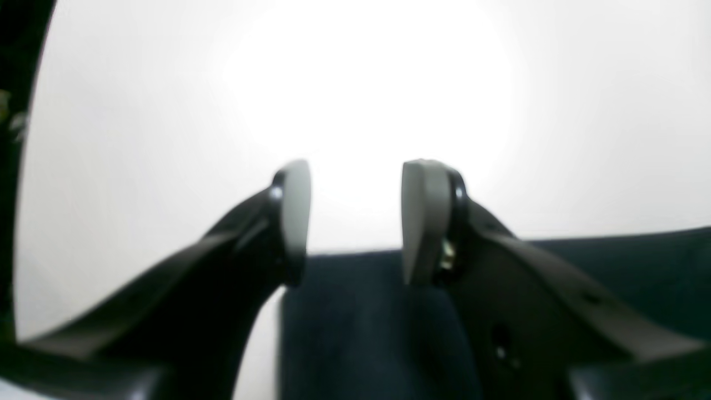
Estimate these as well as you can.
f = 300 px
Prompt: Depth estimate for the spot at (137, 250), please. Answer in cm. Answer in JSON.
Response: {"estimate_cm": 21.2}

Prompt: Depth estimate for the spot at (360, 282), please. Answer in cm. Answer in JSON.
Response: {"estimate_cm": 18.2}

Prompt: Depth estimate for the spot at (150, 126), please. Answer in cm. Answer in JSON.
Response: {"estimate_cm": 22.7}

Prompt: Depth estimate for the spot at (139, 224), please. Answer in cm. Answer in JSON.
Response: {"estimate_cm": 21.5}

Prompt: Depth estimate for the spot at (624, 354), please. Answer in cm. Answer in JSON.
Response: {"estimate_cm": 4.4}

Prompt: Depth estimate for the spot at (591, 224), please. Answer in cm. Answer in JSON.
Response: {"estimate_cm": 17.0}

